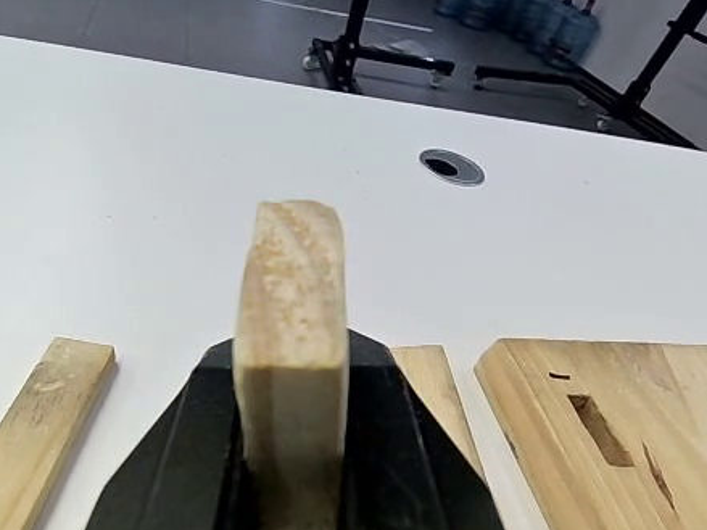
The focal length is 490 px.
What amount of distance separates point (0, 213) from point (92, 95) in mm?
163

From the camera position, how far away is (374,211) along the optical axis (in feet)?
1.17

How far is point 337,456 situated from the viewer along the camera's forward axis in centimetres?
6.1

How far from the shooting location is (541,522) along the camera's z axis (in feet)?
0.66

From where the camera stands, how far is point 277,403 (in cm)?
5.7

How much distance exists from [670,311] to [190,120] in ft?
1.24

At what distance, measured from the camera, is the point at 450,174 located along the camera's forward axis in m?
0.43

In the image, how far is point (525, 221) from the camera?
40.3cm

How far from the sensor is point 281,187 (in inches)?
13.76

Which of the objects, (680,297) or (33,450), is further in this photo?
(680,297)

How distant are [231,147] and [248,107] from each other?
77 millimetres

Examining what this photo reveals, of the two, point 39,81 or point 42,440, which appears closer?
point 42,440

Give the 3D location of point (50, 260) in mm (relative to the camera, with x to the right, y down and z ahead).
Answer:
(-155, -3, 239)

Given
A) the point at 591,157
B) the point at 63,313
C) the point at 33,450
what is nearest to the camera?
the point at 33,450

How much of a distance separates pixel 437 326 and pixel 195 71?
341 millimetres

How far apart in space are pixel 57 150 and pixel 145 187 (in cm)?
6.7

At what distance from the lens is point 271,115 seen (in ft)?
1.42

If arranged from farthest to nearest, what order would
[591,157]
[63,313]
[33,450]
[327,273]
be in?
1. [591,157]
2. [63,313]
3. [33,450]
4. [327,273]

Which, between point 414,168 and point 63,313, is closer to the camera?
point 63,313

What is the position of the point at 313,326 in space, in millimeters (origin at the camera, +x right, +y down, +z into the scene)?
(-5, 8, 59)

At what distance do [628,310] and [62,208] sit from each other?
0.36 meters

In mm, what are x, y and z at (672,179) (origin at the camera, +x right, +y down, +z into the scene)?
(327, -86, 550)

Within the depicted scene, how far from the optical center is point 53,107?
13.90 inches
